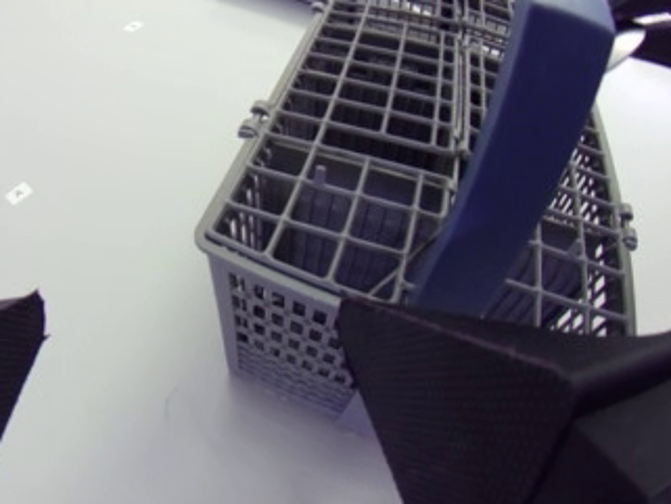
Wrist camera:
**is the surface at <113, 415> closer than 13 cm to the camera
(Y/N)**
N

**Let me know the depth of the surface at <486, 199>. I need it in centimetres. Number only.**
8.7

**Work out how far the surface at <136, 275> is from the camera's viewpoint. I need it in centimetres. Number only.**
25.7

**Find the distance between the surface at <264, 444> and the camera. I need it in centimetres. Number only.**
21.7

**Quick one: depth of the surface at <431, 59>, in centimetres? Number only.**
20.0

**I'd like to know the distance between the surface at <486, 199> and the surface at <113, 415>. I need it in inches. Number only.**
8.1

